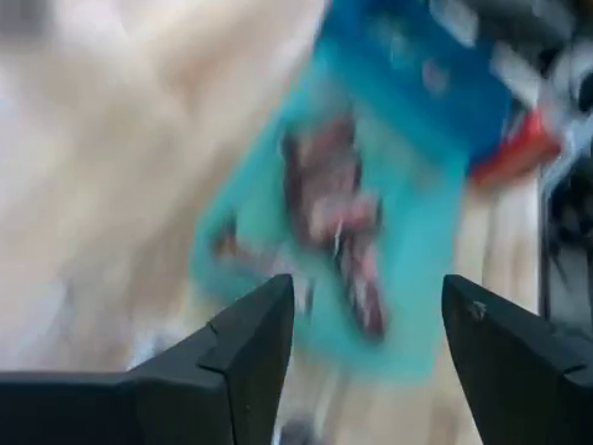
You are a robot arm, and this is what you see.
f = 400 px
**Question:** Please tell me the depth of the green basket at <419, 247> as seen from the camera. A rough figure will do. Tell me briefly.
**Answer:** I'd say 16 in.

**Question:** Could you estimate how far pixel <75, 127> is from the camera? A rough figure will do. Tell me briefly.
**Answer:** Somewhere near 12 in.

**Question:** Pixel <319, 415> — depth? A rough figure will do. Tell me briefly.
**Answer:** I'd say 11 in.

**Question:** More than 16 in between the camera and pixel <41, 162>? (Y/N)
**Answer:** N

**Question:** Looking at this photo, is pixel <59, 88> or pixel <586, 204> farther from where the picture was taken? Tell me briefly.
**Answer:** Pixel <586, 204> is further.

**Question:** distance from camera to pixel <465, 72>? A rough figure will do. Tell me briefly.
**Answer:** It's roughly 22 in from the lens.

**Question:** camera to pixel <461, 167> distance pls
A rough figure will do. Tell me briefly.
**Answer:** The depth is 18 in.

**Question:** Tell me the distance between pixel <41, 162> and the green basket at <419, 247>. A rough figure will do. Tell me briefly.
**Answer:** Approximately 13 in.

